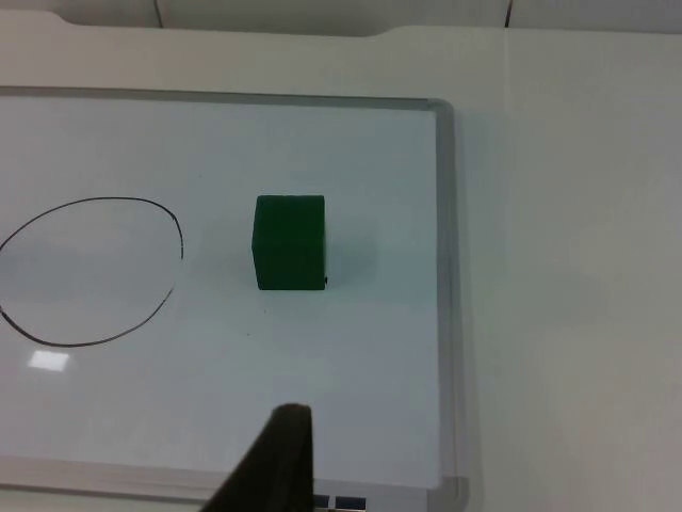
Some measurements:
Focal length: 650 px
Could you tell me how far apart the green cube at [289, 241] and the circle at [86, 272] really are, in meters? ~0.166 m
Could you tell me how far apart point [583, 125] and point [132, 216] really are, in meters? ~0.397 m
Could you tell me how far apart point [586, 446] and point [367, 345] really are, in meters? ~0.148 m
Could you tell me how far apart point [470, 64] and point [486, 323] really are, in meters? ~0.314 m
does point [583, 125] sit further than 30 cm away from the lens Yes
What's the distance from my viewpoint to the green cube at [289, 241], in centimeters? ~43.2 cm
